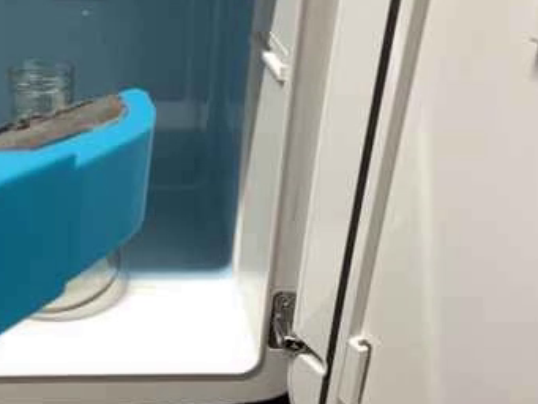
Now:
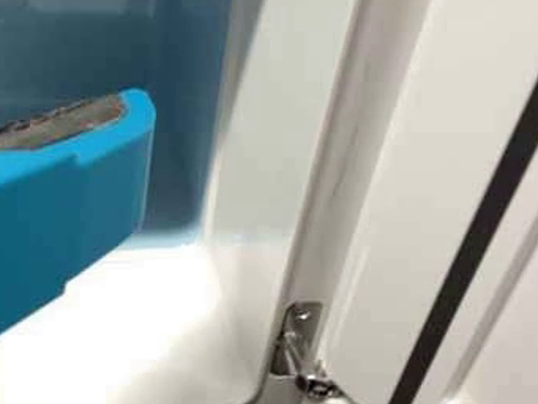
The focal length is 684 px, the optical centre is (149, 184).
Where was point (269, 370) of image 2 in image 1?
[266, 343]
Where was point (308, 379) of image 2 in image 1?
[286, 339]
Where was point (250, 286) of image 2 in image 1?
[255, 289]
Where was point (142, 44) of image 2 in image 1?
[200, 147]
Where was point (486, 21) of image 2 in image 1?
[342, 116]
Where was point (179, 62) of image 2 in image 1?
[221, 156]
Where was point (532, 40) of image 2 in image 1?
[359, 124]
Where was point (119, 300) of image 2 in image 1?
[174, 310]
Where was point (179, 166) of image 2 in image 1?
[221, 228]
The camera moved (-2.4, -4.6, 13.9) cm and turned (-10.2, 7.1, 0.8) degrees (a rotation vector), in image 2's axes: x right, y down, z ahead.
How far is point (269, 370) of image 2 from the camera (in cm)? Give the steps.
Same point in image 1: (266, 343)
Lens distortion: small
Without the rotation = (266, 343) rotated by (10.2, -7.1, -0.8) degrees = (179, 216)
Shift in y = 216 - 370 = -154 px
Pixels from centre = 216 - 184 = 32 px
Depth = (focal length * move down - pixels from centre * move ahead) / shift = (684 * (-4.6) - 32 * 13.9) / (-154) = (-3146.4 - 444.8) / (-154) = -3591.2 / (-154) = 23.3 cm
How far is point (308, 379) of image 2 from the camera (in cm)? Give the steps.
Same point in image 1: (286, 339)
Lens distortion: small
Without the rotation = (286, 339) rotated by (10.2, -7.1, -0.8) degrees = (198, 212)
Shift in y = 212 - 379 = -167 px
Pixels from centre = 212 - 184 = 28 px
Depth = (focal length * move down - pixels from centre * move ahead) / shift = (684 * (-4.6) - 28 * 13.9) / (-167) = (-3146.4 - 389.2) / (-167) = -3535.6 / (-167) = 21.2 cm
